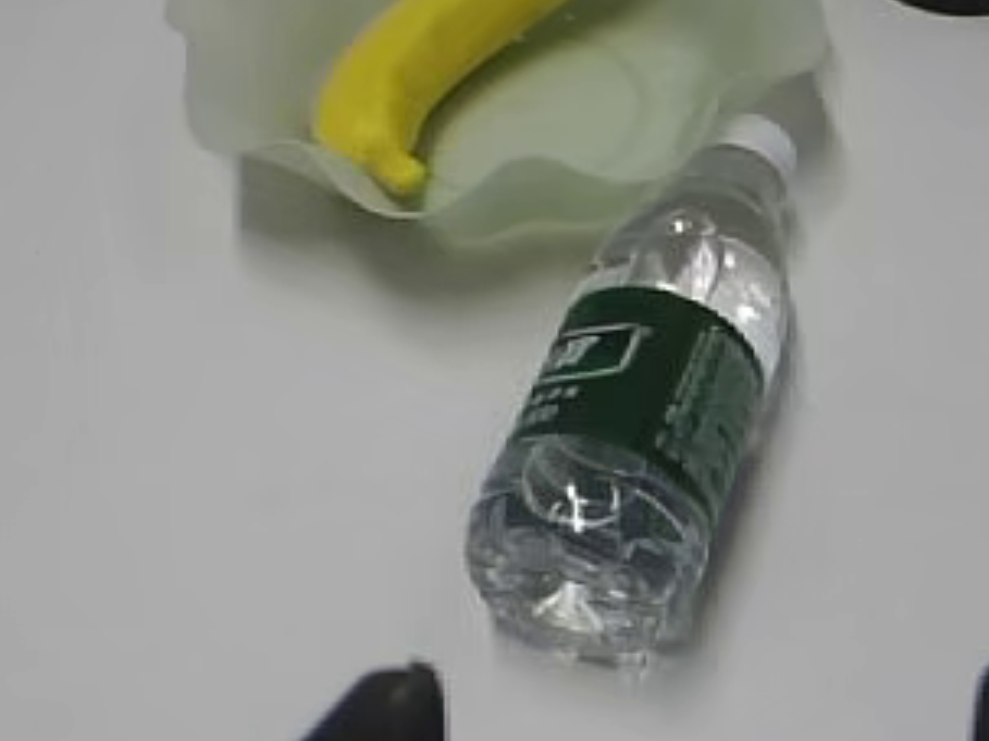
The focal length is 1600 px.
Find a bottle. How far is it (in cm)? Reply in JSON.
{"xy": [612, 478], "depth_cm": 38.3}
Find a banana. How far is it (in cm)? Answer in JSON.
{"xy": [373, 109], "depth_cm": 51.7}
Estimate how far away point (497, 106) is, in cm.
56.2
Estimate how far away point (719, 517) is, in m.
0.409
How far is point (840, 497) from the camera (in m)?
0.444
